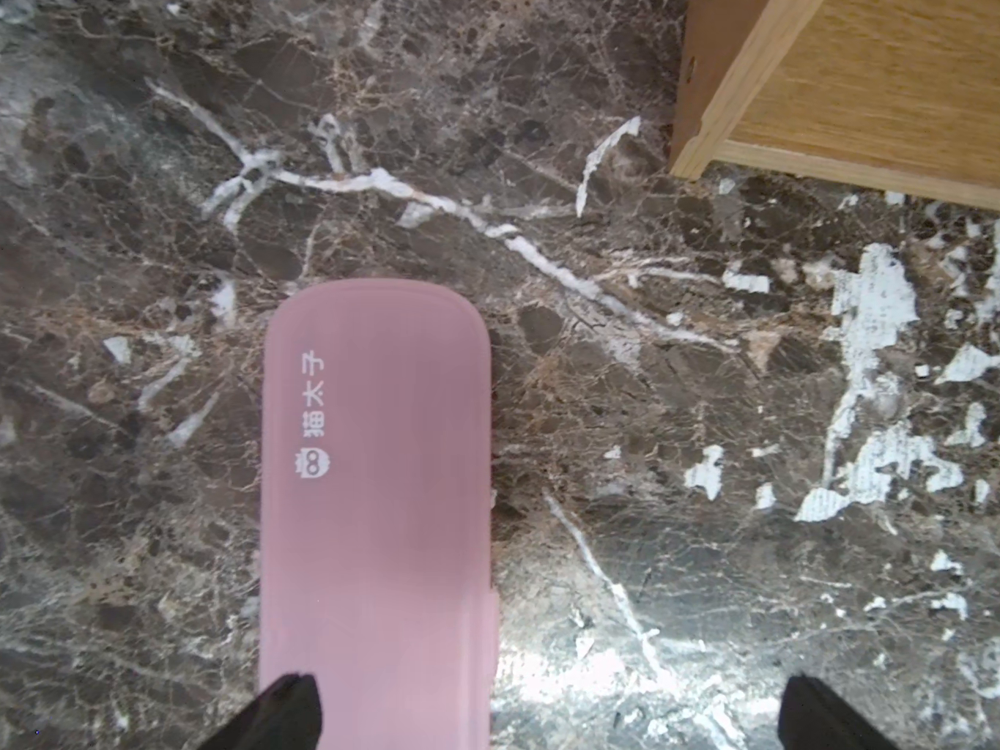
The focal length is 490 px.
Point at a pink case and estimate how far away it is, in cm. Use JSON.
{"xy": [380, 618], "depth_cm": 16.1}
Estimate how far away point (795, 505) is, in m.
0.19
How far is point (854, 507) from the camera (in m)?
0.19
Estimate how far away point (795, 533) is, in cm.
18.7
